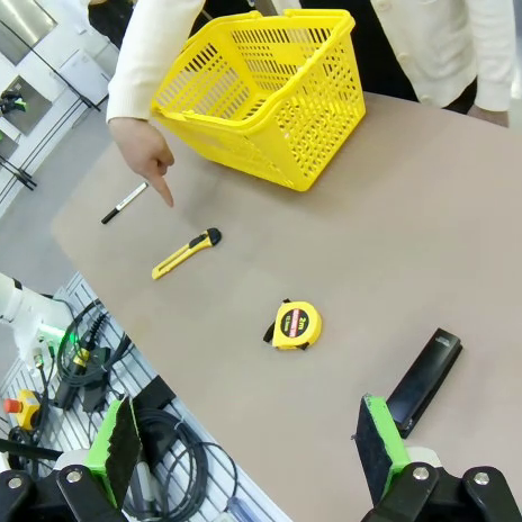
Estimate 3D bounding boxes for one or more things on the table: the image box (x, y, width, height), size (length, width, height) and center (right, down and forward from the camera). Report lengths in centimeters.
yellow tape measure: [264, 299, 58, 51], [6.8, 6.5, 2.3], [4.4, 8.6, 51.0] cm

